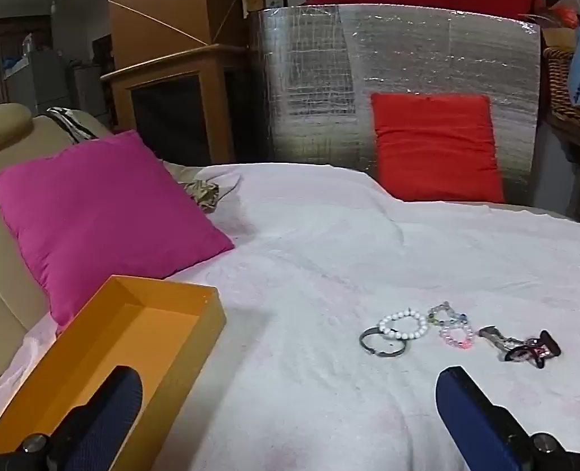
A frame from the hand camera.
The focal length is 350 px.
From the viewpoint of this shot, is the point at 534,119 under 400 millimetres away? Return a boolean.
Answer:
False
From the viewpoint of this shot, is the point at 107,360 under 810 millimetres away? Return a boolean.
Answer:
True
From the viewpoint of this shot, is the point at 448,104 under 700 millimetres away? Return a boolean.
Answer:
False
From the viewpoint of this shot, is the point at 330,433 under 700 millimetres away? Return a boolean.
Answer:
True
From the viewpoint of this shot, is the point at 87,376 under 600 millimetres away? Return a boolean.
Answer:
True
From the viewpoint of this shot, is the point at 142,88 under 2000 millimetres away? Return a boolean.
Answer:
True
